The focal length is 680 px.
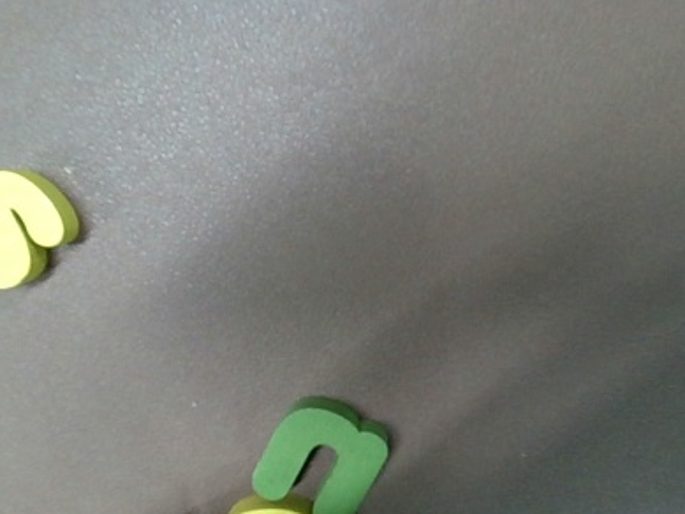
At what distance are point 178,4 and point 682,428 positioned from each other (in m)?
0.13

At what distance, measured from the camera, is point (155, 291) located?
0.466 ft

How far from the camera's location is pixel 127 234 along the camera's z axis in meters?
0.14

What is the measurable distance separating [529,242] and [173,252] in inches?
2.86

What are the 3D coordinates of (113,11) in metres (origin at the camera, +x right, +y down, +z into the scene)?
(-0.045, -0.048, 0.136)

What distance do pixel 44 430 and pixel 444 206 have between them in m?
0.10

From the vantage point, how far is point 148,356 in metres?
0.14

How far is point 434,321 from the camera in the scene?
14.1cm

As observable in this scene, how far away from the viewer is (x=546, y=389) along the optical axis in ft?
0.47

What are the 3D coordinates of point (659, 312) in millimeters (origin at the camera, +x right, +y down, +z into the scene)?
(64, 11, 140)

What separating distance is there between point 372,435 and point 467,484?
0.084ft

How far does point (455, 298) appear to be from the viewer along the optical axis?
141 mm

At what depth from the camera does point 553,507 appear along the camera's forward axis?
0.477ft

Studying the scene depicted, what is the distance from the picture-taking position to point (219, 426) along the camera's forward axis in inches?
5.72

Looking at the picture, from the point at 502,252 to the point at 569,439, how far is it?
0.04 m

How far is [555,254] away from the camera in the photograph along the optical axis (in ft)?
0.46

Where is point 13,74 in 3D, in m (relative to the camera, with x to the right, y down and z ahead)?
(-0.067, -0.037, 0.138)

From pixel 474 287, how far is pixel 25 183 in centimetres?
9.2
